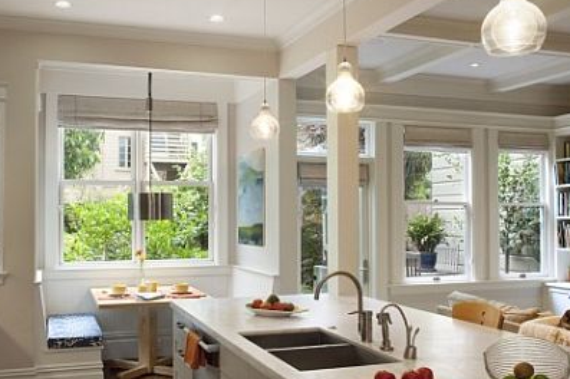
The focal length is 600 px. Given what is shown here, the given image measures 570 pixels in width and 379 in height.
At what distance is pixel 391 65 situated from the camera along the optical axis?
6303 mm

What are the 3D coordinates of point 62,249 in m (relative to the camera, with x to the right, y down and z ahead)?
(-2.25, 0.60, 5.89)

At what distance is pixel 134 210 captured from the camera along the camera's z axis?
18.3 feet

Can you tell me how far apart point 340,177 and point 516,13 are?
7.57 feet

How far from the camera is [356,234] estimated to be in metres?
4.46

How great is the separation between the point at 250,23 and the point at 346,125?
121 centimetres

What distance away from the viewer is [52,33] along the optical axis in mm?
4768

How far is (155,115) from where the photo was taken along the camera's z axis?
6211mm

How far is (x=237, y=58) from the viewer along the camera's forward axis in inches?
209

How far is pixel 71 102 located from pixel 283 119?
218 centimetres

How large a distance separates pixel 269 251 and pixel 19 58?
2.68 metres

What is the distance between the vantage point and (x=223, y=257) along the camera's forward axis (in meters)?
6.41

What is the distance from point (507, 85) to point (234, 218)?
3.39 meters

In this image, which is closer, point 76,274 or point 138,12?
point 138,12

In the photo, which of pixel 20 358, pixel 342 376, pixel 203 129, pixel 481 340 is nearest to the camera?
pixel 342 376

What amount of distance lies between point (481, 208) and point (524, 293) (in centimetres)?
114

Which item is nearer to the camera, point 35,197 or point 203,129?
point 35,197

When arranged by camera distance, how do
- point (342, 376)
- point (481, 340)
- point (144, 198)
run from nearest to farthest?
point (342, 376) → point (481, 340) → point (144, 198)

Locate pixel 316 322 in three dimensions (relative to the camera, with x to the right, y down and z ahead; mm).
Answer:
(161, 685, 3081)

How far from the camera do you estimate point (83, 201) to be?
19.8 feet

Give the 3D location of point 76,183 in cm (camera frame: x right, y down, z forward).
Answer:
(-212, -7, 598)

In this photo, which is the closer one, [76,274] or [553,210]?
[76,274]

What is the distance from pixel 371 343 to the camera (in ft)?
8.34
